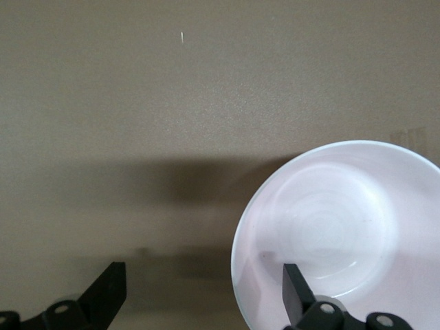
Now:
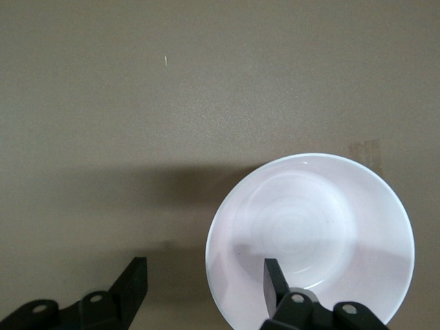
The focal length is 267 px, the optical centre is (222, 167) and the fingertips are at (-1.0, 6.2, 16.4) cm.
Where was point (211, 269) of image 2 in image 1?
[241, 278]
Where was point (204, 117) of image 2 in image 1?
[225, 102]
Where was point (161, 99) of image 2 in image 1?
[176, 81]
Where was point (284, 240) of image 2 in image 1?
[315, 241]
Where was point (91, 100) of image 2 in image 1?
[97, 83]
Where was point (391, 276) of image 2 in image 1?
out of view
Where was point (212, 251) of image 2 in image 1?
[239, 256]
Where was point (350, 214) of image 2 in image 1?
[392, 213]
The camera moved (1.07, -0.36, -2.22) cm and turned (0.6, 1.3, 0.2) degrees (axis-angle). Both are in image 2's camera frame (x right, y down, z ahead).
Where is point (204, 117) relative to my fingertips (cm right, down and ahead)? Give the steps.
Match in image 1: (225, 102)
Lens distortion: small
Without the rotation = (225, 102) rotated by (-0.6, -1.3, -0.2) degrees = (219, 105)
Shift in x = 219 − 204 = 15 px
Pixels from centre = 219 − 222 = -3 px
Depth = (focal length × move right − pixels from centre × move ahead) / shift = (267 × 1.07 − (-3) × (-2.22)) / 15 = (285.69 − 6.66) / 15 = 279.03 / 15 = 18.6 cm
Right of the camera = (x − centre x) × depth / focal length = (204 − 222) × 18.6 / 267 = -1.3 cm
Down from the camera = (y − centre y) × depth / focal length = (117 − 167) × 18.6 / 267 = -3.5 cm
From the fingertips = (right, down, depth) − fingertips = (-1.3, -3.5, 18.6) − (-1.0, 6.2, 16.4) = (-0.3, -9.7, 2.2) cm
Is that point where the fingertips would close? no
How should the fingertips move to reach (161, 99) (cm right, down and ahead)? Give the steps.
Match in image 1: (176, 81)
Lens distortion: small
Without the rotation = (176, 81) rotated by (-0.6, -1.3, -0.2) degrees = (170, 84)
Shift in y = 84 − 99 = -15 px
Pixels from centre = 84 − 167 = -83 px
Depth = (focal length × move down − pixels from centre × move ahead) / shift = (267 × (-0.36) − (-83) × (-2.22)) / (-15) = (-96.12 − 184.26) / (-15) = -280.38 / (-15) = 18.7 cm
Right of the camera = (x − centre x) × depth / focal length = (161 − 222) × 18.7 / 267 = -4.3 cm
Down from the camera = (y − centre y) × depth / focal length = (99 − 167) × 18.7 / 267 = -4.8 cm
From the fingertips = (right, down, depth) − fingertips = (-4.3, -4.8, 18.7) − (-1.0, 6.2, 16.4) = (-3.3, -11.0, 2.3) cm
Is that point where the fingertips would close? no
